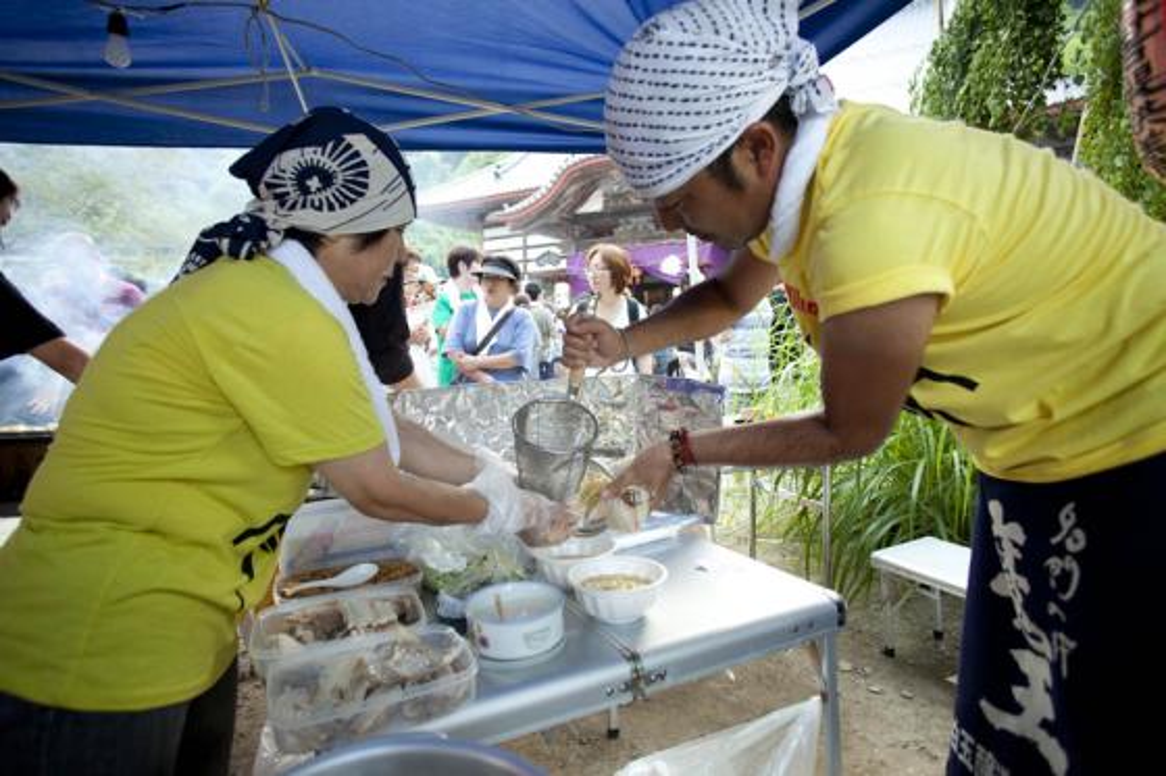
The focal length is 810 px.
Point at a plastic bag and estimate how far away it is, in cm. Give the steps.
Position in the image: (463, 558)
Endpoints: (409, 550), (529, 566)
Apparent size = √((529 − 409)² + (566 − 550)²) = 121 px
Physical size ≈ 19.0 cm
Depth = focal length × physical size ÷ apparent size = 810 × 19.0 ÷ 121 = 127.2 cm
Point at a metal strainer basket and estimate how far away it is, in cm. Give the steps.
Position in the image: (552, 446)
Endpoints: (550, 498), (556, 398)
Apparent size = √((556 − 550)² + (498 − 398)²) = 100 px
Physical size ≈ 18.2 cm
Depth = focal length × physical size ÷ apparent size = 810 × 18.2 ÷ 100 = 147.4 cm
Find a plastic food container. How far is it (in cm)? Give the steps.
Position in the image: (367, 687)
Endpoints: (267, 714), (475, 660)
Apparent size = √((475 − 267)² + (714 − 660)²) = 215 px
Physical size ≈ 25.2 cm
Depth = focal length × physical size ÷ apparent size = 810 × 25.2 ÷ 215 = 94.9 cm
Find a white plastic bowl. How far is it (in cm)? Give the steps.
Position in the image: (617, 598)
Endpoints: (575, 589), (667, 579)
Apparent size = √((667 − 575)² + (589 − 579)²) = 93 px
Physical size ≈ 12.9 cm
Depth = focal length × physical size ÷ apparent size = 810 × 12.9 ÷ 93 = 112.4 cm
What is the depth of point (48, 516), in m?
0.86
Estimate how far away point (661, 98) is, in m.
0.80
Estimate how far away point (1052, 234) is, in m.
0.79
